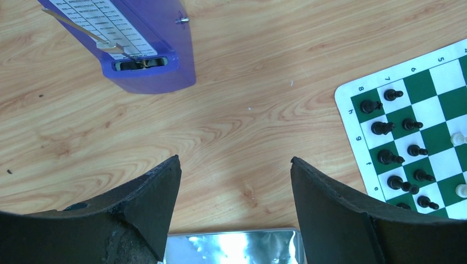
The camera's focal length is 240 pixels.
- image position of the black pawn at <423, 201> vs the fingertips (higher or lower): Lower.
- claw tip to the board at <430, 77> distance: 12.5 inches.
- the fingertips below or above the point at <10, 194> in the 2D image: Above.
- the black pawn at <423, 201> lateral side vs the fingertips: Right.
